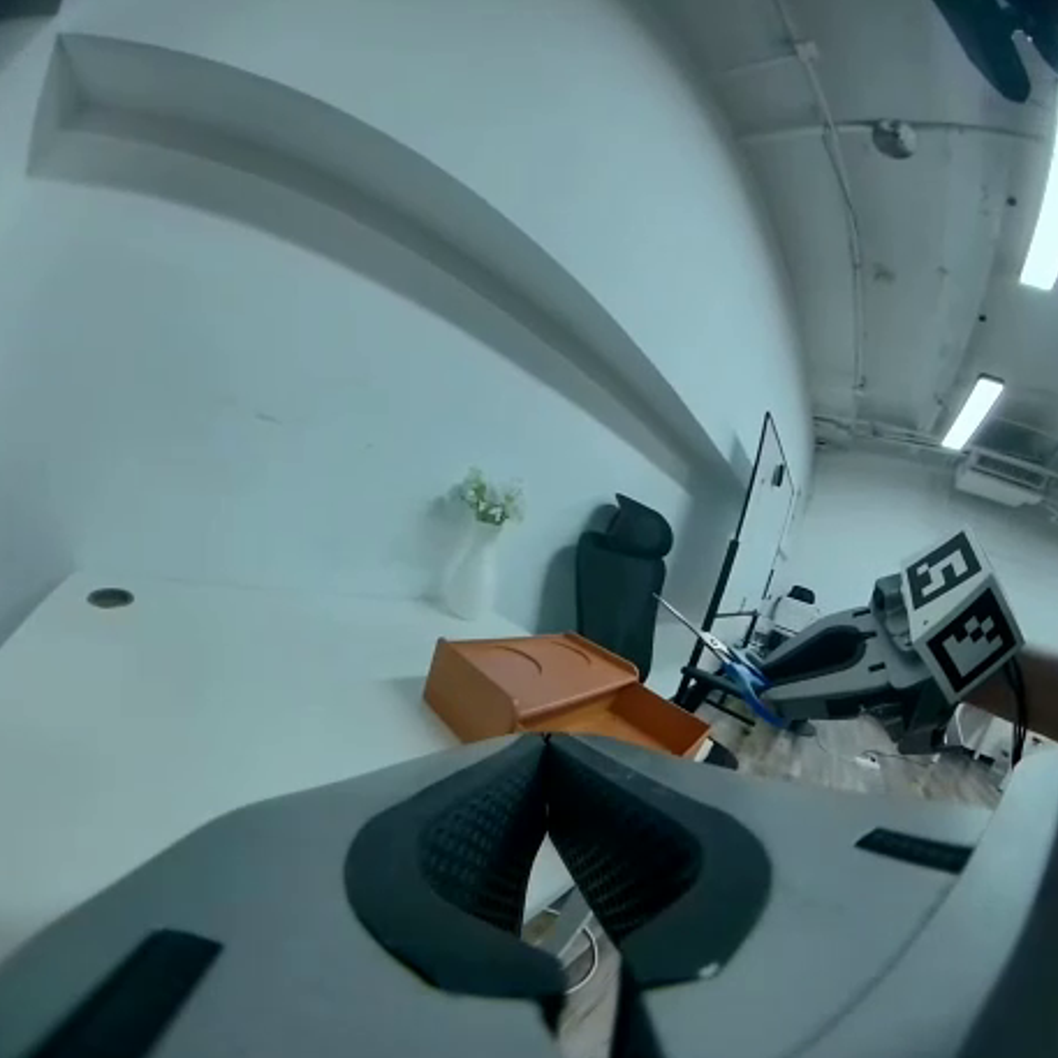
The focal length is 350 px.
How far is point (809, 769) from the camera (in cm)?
190.2
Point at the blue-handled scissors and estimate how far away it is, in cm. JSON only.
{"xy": [735, 665], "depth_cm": 25.5}
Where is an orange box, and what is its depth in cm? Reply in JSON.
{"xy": [538, 681], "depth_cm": 38.3}
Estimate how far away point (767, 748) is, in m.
2.10
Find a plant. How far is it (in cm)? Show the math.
Position in the image: (491, 505)
Edge pixels: (456, 486), (523, 512)
Span in the image = √((523 - 456)² + (512 - 486)²) = 72 px
Actual span ≈ 15.2 cm
Distance = focal length × actual span / span in the image = 350 × 15.2 / 72 = 73.9 cm
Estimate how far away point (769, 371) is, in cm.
173.1
